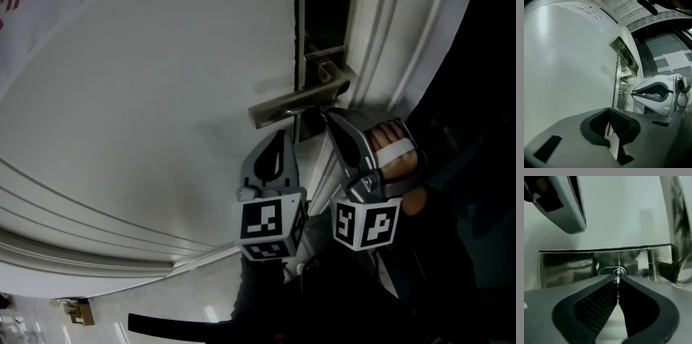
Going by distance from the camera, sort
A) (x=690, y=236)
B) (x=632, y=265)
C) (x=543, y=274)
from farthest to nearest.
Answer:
(x=543, y=274) > (x=632, y=265) > (x=690, y=236)

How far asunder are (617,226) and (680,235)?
9.3 cm

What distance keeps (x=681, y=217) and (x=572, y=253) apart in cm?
15.0

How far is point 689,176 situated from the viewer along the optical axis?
4.84 inches

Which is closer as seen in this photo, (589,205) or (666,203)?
(666,203)

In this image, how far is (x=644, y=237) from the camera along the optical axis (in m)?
0.147

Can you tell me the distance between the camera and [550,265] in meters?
0.165

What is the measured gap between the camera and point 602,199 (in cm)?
14.9

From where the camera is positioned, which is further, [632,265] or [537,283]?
[537,283]

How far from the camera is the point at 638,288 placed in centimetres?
8.7

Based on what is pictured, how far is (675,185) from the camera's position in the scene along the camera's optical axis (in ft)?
0.235

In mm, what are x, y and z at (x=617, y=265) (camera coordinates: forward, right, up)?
(146, 13, -7)

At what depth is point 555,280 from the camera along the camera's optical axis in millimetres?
165

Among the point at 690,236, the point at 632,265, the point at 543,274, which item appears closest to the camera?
the point at 690,236

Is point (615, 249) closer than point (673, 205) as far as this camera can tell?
No

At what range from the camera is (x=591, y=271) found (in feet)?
0.510

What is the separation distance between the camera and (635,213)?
14.5 centimetres

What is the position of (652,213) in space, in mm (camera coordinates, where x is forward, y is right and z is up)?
(142, 70, 72)

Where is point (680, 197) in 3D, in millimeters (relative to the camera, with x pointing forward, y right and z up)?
(73, 71, 57)

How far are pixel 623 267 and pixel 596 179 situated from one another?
0.512 ft

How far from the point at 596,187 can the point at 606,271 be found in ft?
0.456

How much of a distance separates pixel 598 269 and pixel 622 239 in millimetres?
56
